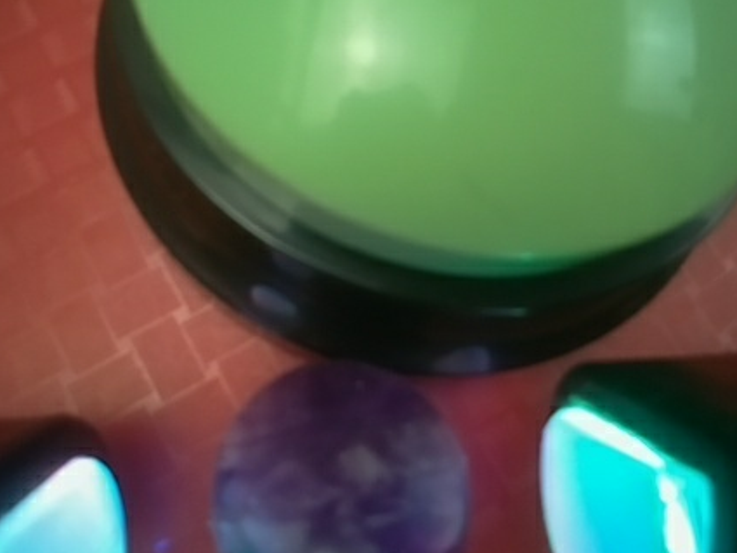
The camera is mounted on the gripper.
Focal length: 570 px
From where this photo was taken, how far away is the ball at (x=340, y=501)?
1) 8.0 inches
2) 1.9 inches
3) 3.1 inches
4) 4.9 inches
2
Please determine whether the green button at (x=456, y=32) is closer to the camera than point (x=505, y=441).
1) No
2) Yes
2
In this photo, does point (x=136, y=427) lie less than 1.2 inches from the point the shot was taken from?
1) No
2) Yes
1
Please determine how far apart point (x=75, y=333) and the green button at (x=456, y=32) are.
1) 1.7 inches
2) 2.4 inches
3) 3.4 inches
2
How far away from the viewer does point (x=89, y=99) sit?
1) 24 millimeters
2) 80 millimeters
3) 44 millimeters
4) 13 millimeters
2
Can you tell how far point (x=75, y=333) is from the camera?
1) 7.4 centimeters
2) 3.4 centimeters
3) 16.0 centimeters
1
